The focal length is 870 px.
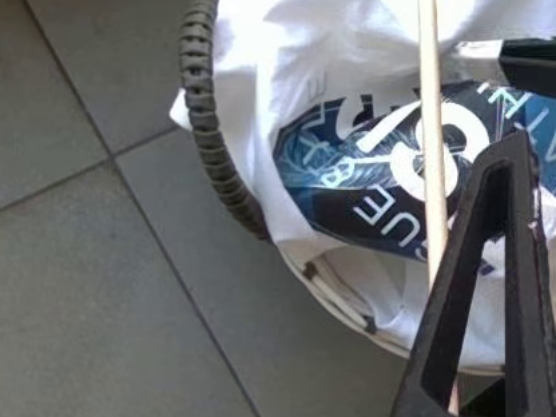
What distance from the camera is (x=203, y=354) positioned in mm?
752

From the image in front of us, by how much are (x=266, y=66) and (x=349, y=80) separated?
1.77 inches

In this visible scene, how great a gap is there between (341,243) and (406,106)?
7.4cm

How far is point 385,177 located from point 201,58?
0.312 ft

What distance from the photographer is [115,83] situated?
2.506 ft

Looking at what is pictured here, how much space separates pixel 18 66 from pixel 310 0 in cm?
41.6

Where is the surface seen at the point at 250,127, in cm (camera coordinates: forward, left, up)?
(39.5, 1.0, 3.6)

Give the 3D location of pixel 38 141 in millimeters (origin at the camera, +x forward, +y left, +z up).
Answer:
(744, 183, 54)

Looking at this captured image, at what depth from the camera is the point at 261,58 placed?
392 mm

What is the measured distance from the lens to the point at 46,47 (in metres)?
0.753

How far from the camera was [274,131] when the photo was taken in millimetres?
394

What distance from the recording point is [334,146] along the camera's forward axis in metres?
0.424

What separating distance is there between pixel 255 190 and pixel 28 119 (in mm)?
393

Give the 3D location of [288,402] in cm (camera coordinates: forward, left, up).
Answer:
(76.3, -1.1, -16.7)

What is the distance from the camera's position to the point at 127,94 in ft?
2.509

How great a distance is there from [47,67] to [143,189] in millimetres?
122

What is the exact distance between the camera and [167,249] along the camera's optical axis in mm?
756

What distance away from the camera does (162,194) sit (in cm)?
76.1
